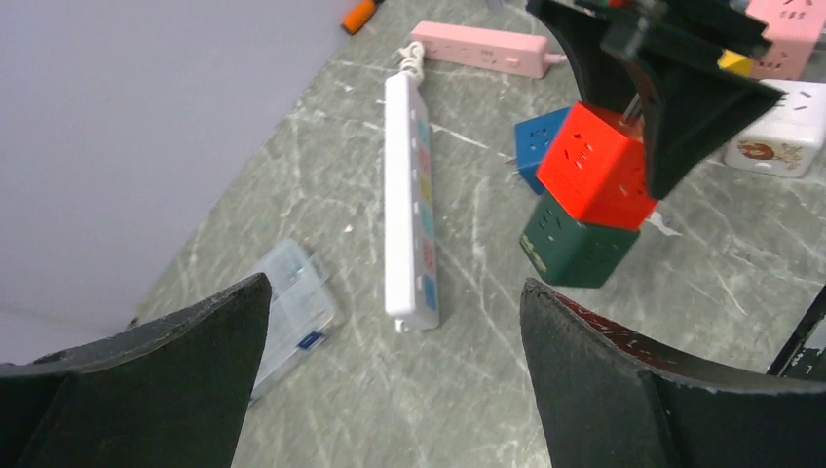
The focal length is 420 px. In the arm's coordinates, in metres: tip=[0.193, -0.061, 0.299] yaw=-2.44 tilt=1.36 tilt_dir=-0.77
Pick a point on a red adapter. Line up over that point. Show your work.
Red adapter: at (592, 170)
Spot straight below the gripper: (542, 380)
Offset right in the picture ≈ 0.074 m
Offset up in the picture ≈ 0.100 m
Picture right, in the arm's axes = (cos(yaw), sin(yaw)) = (cos(-2.44), sin(-2.44)) = (-0.764, -0.645)
Picture up, in the arm's axes = (-sin(yaw), cos(yaw)) = (0.645, -0.764)
Move = offset right · picture right + offset up · picture up = 0.074 · (-0.764, -0.645) + 0.100 · (0.645, -0.764) = (0.008, -0.124) m
New position = tip + move = (0.193, -0.061) + (0.008, -0.124) = (0.201, -0.185) m
Length of the move = √(0.008² + (-0.124)²) = 0.124 m
Already lined up (within 0.02 m)? 0.124 ≥ 0.02, so no
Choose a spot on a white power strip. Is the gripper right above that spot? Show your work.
White power strip: at (411, 290)
Spot straight below the gripper: (542, 380)
Offset right in the picture ≈ -0.097 m
Offset up in the picture ≈ 0.077 m
Picture right, in the arm's axes = (cos(yaw), sin(yaw)) = (cos(-2.44), sin(-2.44)) = (-0.764, -0.645)
Picture up, in the arm's axes = (-sin(yaw), cos(yaw)) = (0.645, -0.764)
Move = offset right · picture right + offset up · picture up = -0.097 · (-0.764, -0.645) + 0.077 · (0.645, -0.764) = (0.124, 0.004) m
New position = tip + move = (0.193, -0.061) + (0.124, 0.004) = (0.317, -0.057) m
Length of the move = √(0.124² + 0.004²) = 0.124 m
Lined up (within 0.02 m)? 0.124 ≥ 0.02, so no
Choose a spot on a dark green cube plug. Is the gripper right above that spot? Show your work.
Dark green cube plug: at (575, 251)
Spot straight below the gripper: (542, 380)
Offset right in the picture ≈ 0.054 m
Offset up in the picture ≈ 0.067 m
Picture right, in the arm's axes = (cos(yaw), sin(yaw)) = (cos(-2.44), sin(-2.44)) = (-0.764, -0.645)
Picture up, in the arm's axes = (-sin(yaw), cos(yaw)) = (0.645, -0.764)
Move = offset right · picture right + offset up · picture up = 0.054 · (-0.764, -0.645) + 0.067 · (0.645, -0.764) = (0.002, -0.086) m
New position = tip + move = (0.193, -0.061) + (0.002, -0.086) = (0.195, -0.147) m
Length of the move = √(0.002² + (-0.086)²) = 0.086 m
Lined up (within 0.02 m)? 0.086 ≥ 0.02, so no
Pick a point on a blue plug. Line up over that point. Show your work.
Blue plug: at (535, 132)
Spot straight below the gripper: (542, 380)
Offset right in the picture ≈ 0.032 m
Offset up in the picture ≈ 0.231 m
Picture right, in the arm's axes = (cos(yaw), sin(yaw)) = (cos(-2.44), sin(-2.44)) = (-0.764, -0.645)
Picture up, in the arm's axes = (-sin(yaw), cos(yaw)) = (0.645, -0.764)
Move = offset right · picture right + offset up · picture up = 0.032 · (-0.764, -0.645) + 0.231 · (0.645, -0.764) = (0.125, -0.197) m
New position = tip + move = (0.193, -0.061) + (0.125, -0.197) = (0.318, -0.258) m
Length of the move = √(0.125² + (-0.197)²) = 0.233 m
Already lined up (within 0.02 m)? 0.233 ≥ 0.02, so no
